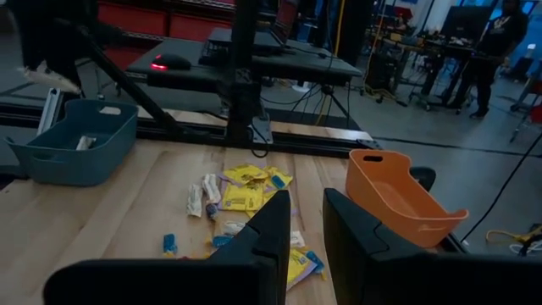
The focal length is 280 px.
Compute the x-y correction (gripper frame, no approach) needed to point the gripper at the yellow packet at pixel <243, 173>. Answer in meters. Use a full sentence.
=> To center the yellow packet at pixel <243, 173> on the tool axis, the gripper moves 0.070 m to the left and 0.170 m down.
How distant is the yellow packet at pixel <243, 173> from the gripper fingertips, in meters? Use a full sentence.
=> The gap between the jaw tips and the yellow packet at pixel <243, 173> is about 0.438 m.
